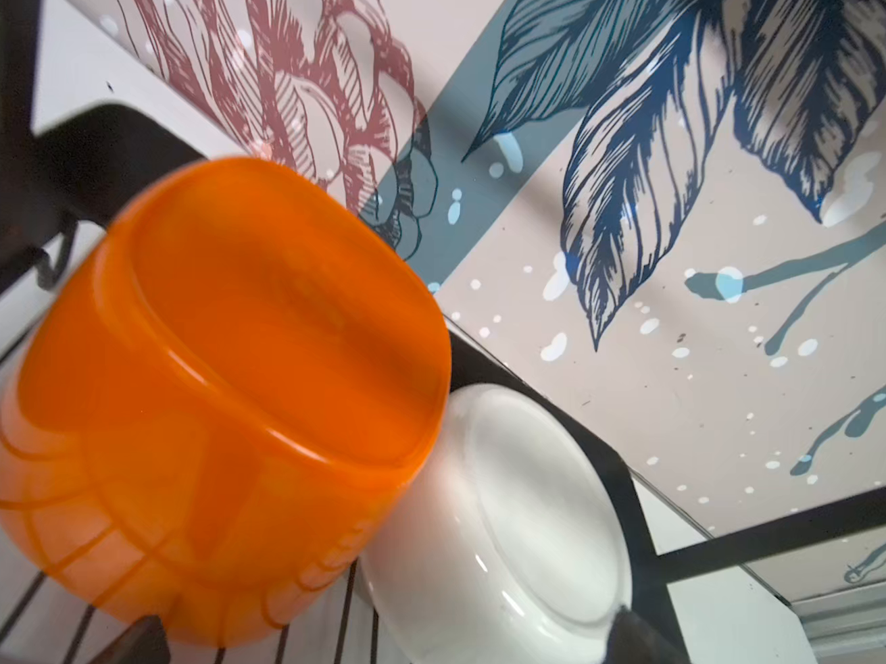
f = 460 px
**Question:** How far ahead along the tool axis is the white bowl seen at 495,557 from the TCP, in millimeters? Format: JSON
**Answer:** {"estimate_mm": 41}

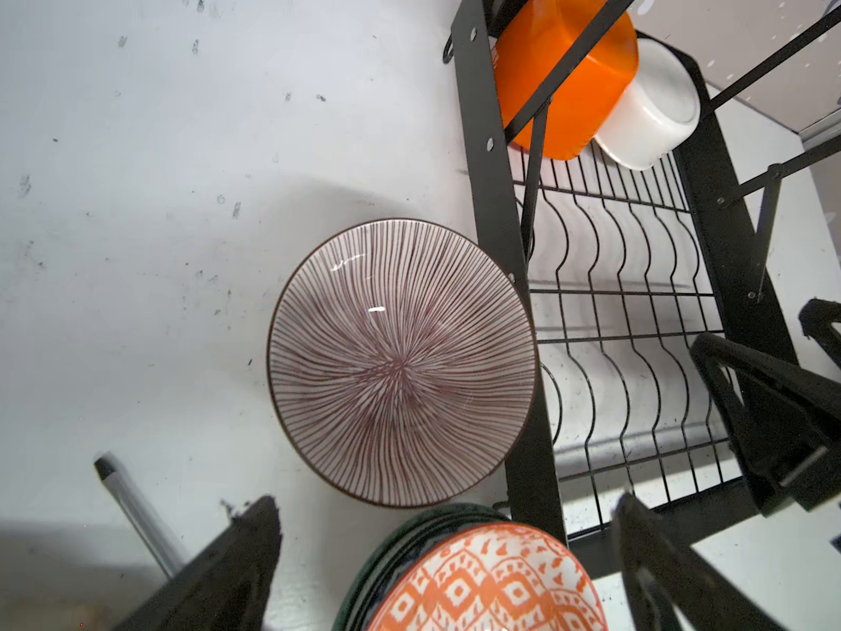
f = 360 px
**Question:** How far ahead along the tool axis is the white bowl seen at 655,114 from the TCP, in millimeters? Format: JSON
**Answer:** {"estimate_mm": 290}

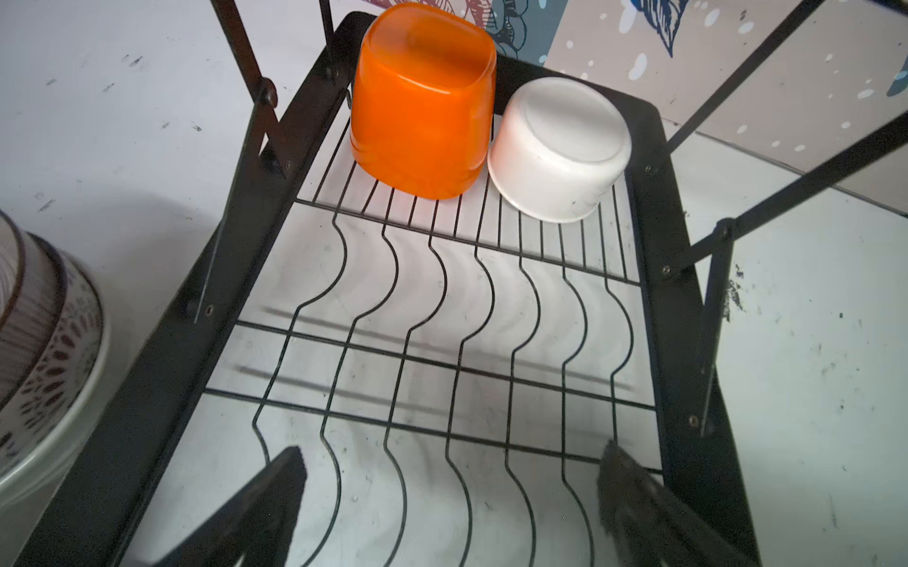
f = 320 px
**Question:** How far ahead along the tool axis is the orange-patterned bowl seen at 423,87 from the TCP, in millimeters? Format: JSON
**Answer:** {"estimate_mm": 159}

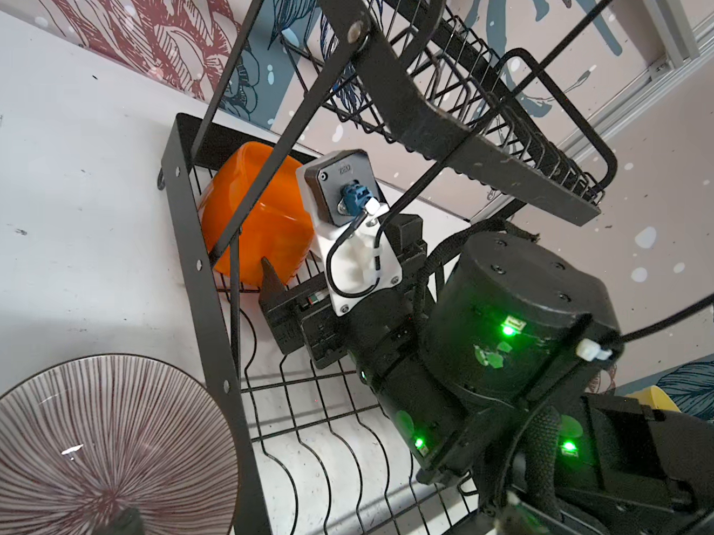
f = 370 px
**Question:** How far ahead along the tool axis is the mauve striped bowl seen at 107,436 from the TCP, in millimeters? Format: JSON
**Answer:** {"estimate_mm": 91}

